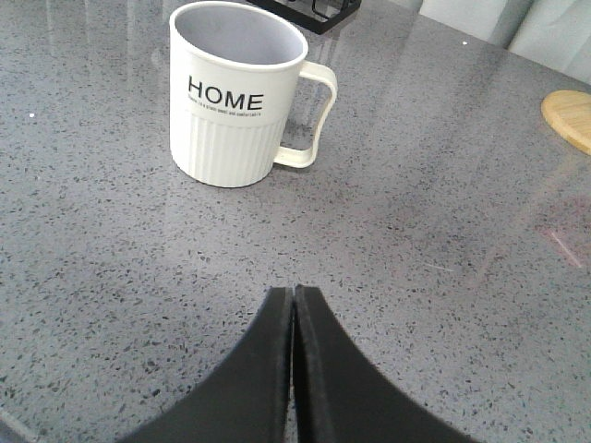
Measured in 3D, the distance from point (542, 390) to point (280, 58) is 25.7 centimetres.
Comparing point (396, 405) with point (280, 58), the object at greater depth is point (280, 58).
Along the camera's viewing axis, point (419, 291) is 29.1 centimetres out.
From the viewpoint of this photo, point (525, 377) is 26.5 centimetres away.
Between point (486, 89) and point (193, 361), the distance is 45.4 centimetres.
